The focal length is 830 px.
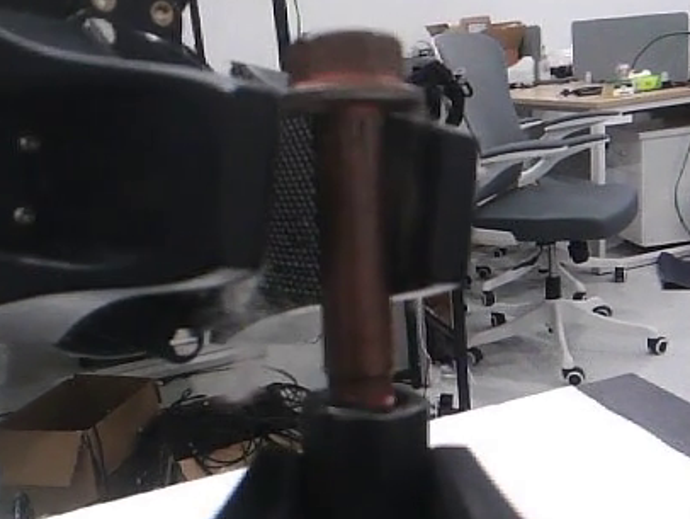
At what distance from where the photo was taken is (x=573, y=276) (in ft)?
9.93

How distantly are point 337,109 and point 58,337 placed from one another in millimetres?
76

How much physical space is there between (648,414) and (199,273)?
724mm

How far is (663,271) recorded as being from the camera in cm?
335.6

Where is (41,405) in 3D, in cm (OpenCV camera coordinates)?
(-78.1, 37.7, 216.8)

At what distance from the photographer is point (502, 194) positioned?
2848 mm

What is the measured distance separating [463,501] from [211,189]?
4.9 cm

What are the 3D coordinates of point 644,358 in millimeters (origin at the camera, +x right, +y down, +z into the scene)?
(941, 309, 2597)

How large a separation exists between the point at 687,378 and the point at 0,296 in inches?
100.45

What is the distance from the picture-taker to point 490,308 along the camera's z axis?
3142mm

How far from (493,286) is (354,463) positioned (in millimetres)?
3233

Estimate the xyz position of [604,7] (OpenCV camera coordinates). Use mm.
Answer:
(1432, -1388, 4632)

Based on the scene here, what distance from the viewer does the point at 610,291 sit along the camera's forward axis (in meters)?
3.26

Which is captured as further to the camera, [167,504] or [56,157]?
[167,504]

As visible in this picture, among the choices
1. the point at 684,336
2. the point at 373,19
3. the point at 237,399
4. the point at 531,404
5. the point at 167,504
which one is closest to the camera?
the point at 167,504

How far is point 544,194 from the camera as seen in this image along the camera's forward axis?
282.4cm

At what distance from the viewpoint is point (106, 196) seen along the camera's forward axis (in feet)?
0.42

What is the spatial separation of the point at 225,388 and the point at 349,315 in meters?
2.71

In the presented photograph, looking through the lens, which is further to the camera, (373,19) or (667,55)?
(373,19)

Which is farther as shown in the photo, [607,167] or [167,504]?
[607,167]

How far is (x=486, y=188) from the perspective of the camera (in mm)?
2629

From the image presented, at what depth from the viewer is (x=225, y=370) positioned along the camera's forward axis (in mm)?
2913

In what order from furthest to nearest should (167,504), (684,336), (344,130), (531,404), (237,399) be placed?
(684,336), (237,399), (531,404), (167,504), (344,130)
